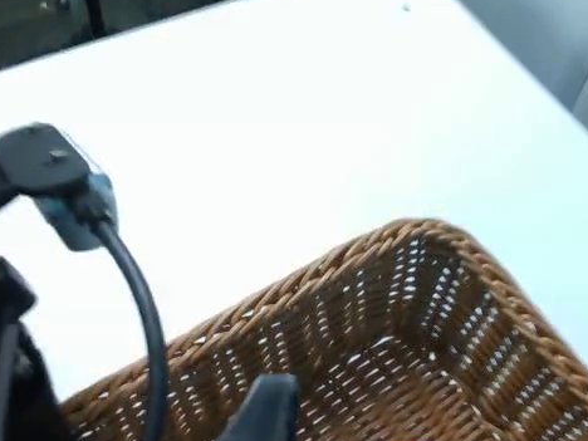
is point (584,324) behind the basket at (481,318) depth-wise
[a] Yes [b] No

[a]

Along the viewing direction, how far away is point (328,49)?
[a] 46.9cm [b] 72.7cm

[b]

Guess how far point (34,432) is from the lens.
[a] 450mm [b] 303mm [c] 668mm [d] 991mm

[b]

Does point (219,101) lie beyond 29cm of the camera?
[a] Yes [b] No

[a]

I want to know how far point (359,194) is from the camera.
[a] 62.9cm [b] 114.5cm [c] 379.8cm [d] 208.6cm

[a]

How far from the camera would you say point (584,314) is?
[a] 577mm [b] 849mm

[a]

